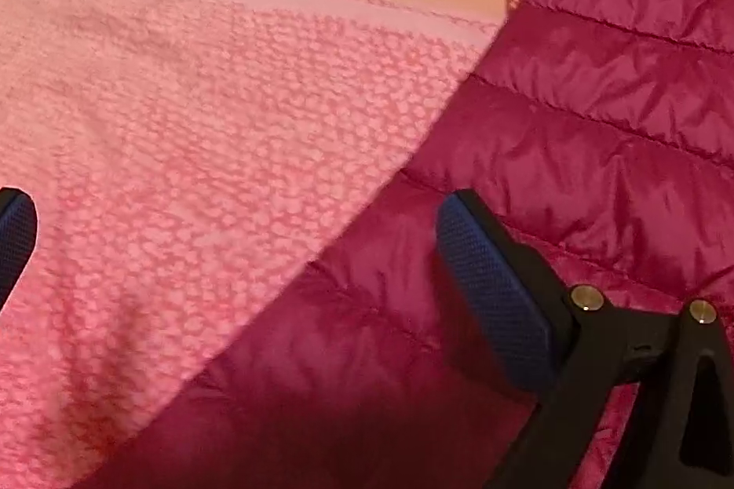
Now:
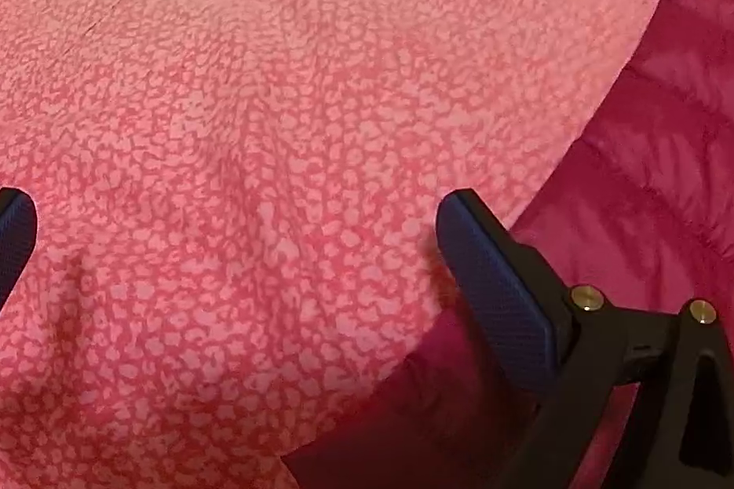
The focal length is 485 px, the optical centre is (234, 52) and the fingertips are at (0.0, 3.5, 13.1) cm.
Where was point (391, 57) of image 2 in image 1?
[162, 180]
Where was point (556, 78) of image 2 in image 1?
[325, 186]
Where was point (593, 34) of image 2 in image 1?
[382, 127]
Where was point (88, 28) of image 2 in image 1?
out of view
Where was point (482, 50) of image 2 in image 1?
[253, 162]
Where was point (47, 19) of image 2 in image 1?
out of view
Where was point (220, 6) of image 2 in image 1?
[46, 132]
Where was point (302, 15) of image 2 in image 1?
[102, 139]
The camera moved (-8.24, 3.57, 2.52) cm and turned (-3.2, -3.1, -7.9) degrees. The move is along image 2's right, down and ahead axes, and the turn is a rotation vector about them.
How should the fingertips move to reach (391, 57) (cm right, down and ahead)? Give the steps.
Match in image 1: (162, 180)
Lens distortion: small
Without the rotation = (162, 180) rotated by (3.2, 3.1, 7.9) degrees = (175, 142)
Parallax in x = 175 − 391 = -216 px
Pixels from centre = 175 − 234 = -59 px
Depth = (focal length × move right − pixels from centre × move ahead) / parallax = (485 × (-8.24) − (-59) × 2.52) / (-216) = (-3996.4 − (-148.68)) / (-216) = -3847.72 / (-216) = 17.8 cm
Right of the camera ≈ 6.0 cm
Down from the camera ≈ 0.2 cm
Offset = (right, down, depth) − fingertips = (6.0, 0.2, 17.8) − (0.0, 3.5, 13.1) = (6.0, -3.3, 4.7) cm
Between the fingers? no
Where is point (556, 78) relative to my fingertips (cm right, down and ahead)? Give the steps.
Match in image 1: (325, 186)
Lens distortion: too large to triangulate
Estimated depth ≈ 14.9 cm
Right of the camera ≈ 11.8 cm
Down from the camera ≈ 1.0 cm
Offset = (right, down, depth) − fingertips = (11.8, 1.0, 14.9) − (0.0, 3.5, 13.1) = (11.8, -2.5, 1.8) cm
Between the fingers? no
